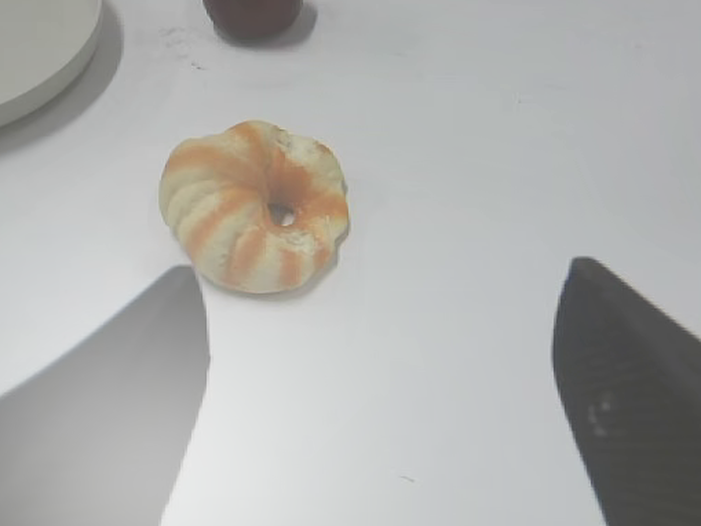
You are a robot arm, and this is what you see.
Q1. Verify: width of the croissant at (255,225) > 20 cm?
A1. no

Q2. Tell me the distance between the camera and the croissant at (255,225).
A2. about 34.6 cm

